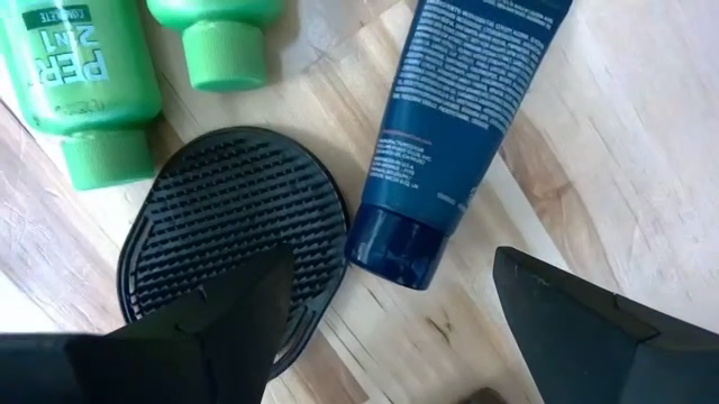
If you removed whichever of the dark round ribbed disc at (243, 198) or the blue tube at (478, 39) is further right in the image, which would remain?
Answer:
the dark round ribbed disc
Treated as a south-up map, would the dark round ribbed disc at (243, 198) lie to the south of the green bottle at (75, 54)?
Answer:
no
In the picture, if the dark round ribbed disc at (243, 198) slid a little to the left, would the sideways gap between the dark round ribbed disc at (243, 198) and the blue tube at (478, 39) widen?
Answer:
yes
Scanning upward from the bottom edge of the image, which of the green bottle at (75, 54) or the dark round ribbed disc at (243, 198) do you hit last?
Answer:
the green bottle
Which side of the green bottle at (75, 54) do I put my fingers on to slide it closer to the gripper, left or right, in the camera view?
Answer:
left
